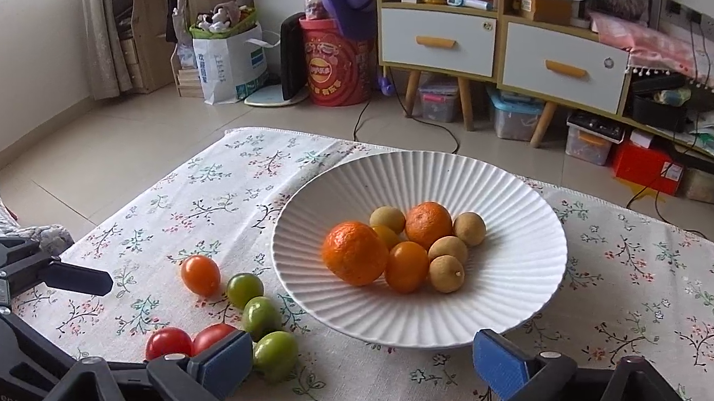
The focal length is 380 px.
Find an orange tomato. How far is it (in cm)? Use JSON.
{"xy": [407, 268], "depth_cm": 25.2}
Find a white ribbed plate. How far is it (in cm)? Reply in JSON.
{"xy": [515, 270], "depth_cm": 24.9}
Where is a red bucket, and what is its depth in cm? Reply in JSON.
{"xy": [335, 60], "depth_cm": 126.1}
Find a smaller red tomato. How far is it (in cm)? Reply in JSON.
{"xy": [167, 340], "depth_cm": 21.4}
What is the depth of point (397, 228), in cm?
29.5
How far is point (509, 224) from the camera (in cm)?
28.5
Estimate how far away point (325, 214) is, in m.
0.30
